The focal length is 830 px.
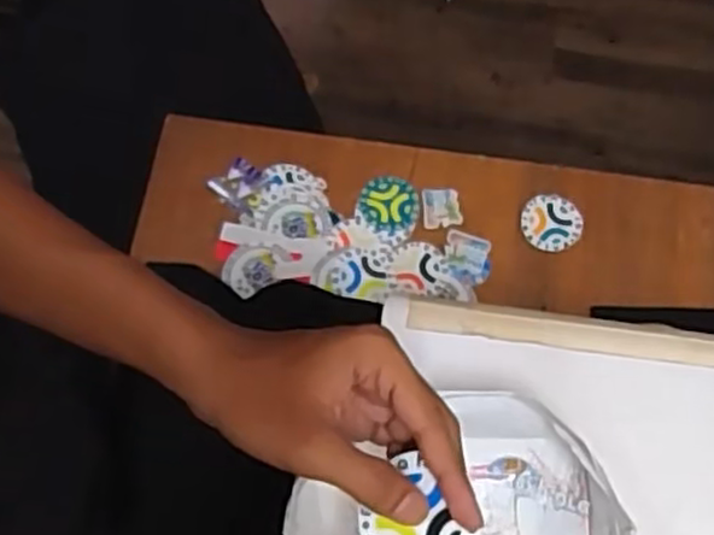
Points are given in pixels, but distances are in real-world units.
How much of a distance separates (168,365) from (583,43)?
64.14 inches

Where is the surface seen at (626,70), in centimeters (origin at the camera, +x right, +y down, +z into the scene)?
(59.8, -43.7, 179.5)

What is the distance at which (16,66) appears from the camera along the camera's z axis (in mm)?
1718

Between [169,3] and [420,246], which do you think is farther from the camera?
[169,3]

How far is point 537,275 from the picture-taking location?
771mm

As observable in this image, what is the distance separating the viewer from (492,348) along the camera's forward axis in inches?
22.68

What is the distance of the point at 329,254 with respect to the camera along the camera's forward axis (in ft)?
2.478

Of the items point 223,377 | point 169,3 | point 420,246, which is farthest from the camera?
point 169,3

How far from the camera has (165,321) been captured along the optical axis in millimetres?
399

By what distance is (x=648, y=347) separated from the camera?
575 mm

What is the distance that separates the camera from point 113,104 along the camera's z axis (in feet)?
5.857

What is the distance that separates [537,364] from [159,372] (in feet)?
0.904

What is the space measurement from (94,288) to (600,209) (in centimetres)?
53.0

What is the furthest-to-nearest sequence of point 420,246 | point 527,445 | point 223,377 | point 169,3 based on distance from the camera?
1. point 169,3
2. point 420,246
3. point 527,445
4. point 223,377

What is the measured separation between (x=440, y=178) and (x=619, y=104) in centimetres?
111.4

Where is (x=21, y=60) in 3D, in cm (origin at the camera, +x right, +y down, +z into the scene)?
(-69.2, -42.8, 171.5)

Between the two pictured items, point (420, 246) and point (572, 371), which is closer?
point (572, 371)

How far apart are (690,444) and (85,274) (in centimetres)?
39.8

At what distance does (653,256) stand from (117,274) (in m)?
0.541

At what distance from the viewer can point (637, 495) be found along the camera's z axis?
0.543m

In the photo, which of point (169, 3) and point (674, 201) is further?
point (169, 3)

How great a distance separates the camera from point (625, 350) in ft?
1.884

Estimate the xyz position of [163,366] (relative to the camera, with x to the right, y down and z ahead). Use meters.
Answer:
(-0.091, 0.046, 0.398)
